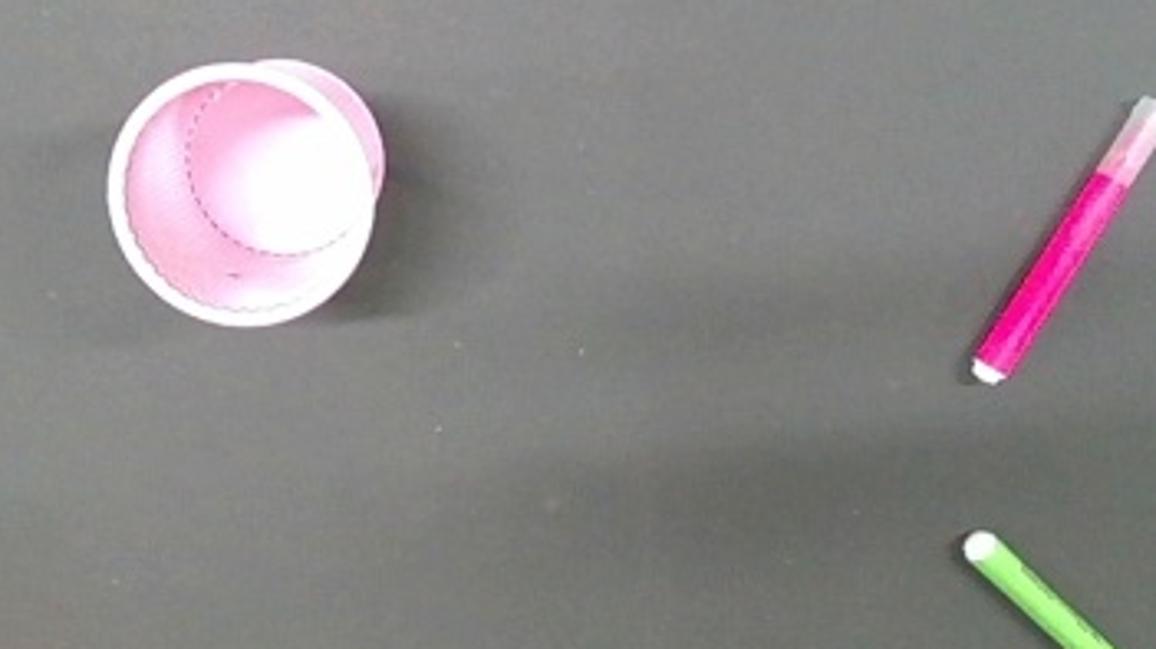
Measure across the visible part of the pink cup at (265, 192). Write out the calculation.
Actual size ≈ 9.1 cm
Endpoints: (110, 192), (377, 192)
Apparent size = 377 − 110 = 267 px
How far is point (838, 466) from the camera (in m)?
0.566
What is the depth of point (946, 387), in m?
0.556
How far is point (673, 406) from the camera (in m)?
0.558
